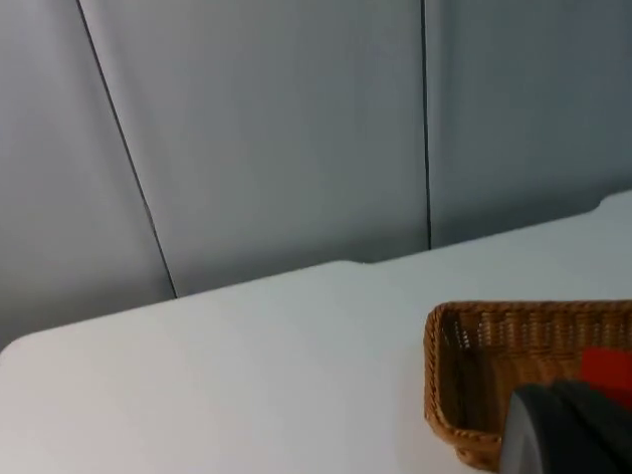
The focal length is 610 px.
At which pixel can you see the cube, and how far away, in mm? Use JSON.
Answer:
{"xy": [610, 368], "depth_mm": 590}

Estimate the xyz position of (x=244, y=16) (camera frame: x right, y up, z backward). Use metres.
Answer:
(-0.086, 0.265, -0.750)

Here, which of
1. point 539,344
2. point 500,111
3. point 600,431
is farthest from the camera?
point 500,111

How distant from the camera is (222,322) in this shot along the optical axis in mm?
830

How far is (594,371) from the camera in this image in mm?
590

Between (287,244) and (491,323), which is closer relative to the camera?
(491,323)

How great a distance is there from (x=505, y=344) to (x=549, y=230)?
296 mm

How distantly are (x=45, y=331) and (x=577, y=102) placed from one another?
0.829 metres

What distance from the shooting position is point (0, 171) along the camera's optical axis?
78.7 cm

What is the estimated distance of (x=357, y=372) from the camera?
0.712 metres

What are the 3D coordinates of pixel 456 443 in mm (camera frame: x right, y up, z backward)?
(122, -179, -533)

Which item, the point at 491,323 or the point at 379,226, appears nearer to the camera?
the point at 491,323

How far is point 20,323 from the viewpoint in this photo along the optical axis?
92.1cm

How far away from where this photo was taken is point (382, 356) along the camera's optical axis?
72.8 cm

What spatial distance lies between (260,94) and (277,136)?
0.061 meters

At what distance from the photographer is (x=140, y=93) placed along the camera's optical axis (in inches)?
30.46

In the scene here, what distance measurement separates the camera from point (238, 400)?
0.701 metres

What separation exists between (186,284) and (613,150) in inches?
27.04
